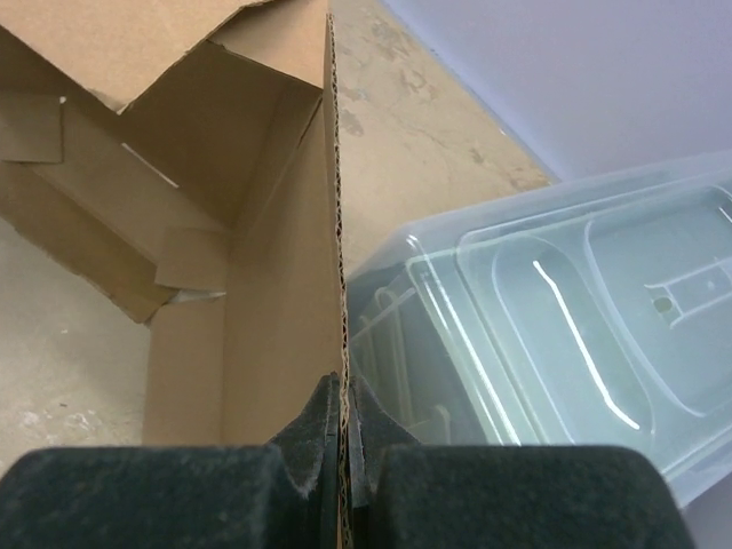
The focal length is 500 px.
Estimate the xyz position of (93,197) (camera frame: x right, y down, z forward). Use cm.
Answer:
(-22.4, -6.3, 39.9)

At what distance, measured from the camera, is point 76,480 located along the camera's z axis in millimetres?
33

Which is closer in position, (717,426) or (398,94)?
(717,426)

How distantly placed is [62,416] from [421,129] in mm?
473

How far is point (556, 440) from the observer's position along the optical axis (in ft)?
0.770

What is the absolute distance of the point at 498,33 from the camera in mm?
632

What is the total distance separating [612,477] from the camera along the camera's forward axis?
0.034 m

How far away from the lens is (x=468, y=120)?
63.8 cm

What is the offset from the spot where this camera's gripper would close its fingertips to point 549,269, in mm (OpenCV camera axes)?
(109, -31, 134)

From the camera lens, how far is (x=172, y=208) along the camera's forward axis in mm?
412

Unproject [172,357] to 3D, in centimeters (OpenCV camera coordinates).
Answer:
(-15.5, 6.6, 39.0)

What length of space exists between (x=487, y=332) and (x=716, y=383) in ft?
0.520

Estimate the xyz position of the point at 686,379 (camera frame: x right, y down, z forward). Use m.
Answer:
(0.183, 0.060, 0.286)

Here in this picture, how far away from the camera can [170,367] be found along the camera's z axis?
1.269ft

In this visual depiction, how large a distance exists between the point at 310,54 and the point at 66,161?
302mm

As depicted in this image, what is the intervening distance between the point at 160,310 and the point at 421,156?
0.340 m

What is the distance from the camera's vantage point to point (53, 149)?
1.208 ft

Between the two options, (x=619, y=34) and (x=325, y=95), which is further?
(x=619, y=34)

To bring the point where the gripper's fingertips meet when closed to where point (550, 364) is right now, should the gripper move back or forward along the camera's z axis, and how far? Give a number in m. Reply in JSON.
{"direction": "forward", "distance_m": 0.103}

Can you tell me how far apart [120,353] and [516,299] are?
0.303 metres

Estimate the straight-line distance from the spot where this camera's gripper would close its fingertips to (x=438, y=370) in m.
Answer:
0.123

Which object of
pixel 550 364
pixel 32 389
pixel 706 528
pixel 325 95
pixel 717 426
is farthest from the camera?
pixel 706 528

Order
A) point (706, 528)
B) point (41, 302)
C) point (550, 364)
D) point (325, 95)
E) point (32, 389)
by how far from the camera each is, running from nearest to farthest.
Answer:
point (325, 95)
point (550, 364)
point (32, 389)
point (41, 302)
point (706, 528)

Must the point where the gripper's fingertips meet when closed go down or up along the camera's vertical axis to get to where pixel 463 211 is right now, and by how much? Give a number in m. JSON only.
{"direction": "up", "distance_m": 0.065}

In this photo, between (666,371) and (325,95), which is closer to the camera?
(325,95)

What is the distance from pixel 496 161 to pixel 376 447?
0.587m

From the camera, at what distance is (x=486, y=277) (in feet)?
0.859
